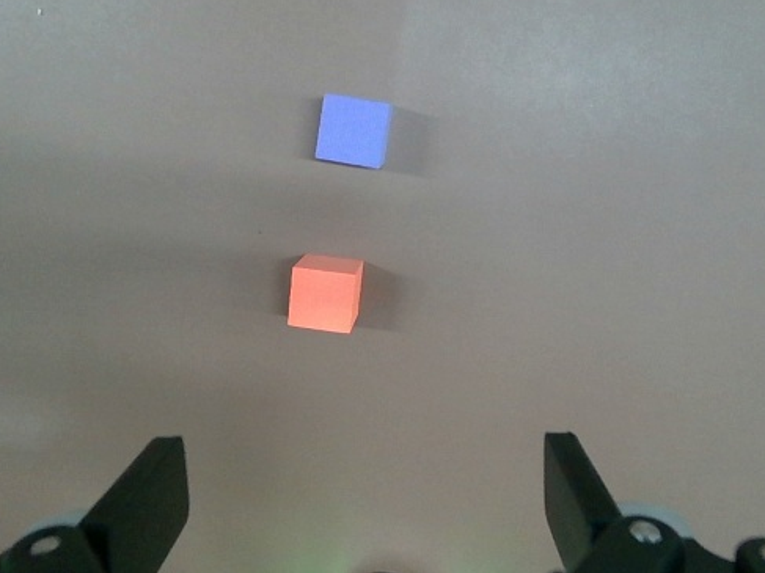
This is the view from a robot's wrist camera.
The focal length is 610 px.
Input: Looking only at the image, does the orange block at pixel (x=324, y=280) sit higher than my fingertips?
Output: Yes.
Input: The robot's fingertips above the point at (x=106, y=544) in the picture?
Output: Yes.
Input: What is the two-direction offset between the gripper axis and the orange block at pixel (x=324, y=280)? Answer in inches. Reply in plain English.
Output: To line the gripper up with the orange block at pixel (x=324, y=280) in its own frame, it should move 2.5 inches left and 1.7 inches down.
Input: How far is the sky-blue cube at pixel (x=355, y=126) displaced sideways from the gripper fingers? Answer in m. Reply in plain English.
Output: Taken left-right from the claw, the sky-blue cube at pixel (x=355, y=126) is located 0.032 metres left.
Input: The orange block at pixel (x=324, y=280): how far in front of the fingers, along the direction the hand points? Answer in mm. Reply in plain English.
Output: Moving straight along its axis, the tool tip reaches the level of the orange block at pixel (x=324, y=280) after 424 millimetres.
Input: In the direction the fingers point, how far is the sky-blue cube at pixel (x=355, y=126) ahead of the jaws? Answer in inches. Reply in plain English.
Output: The axial distance from the jaws to the sky-blue cube at pixel (x=355, y=126) is 16.2 inches.
